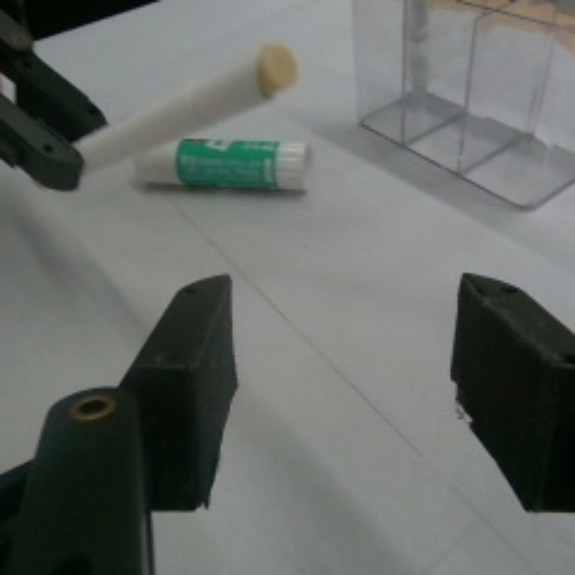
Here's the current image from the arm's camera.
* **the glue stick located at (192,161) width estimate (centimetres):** 2.4
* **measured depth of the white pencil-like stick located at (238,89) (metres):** 0.131
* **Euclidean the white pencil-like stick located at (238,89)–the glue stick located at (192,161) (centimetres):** 15.2
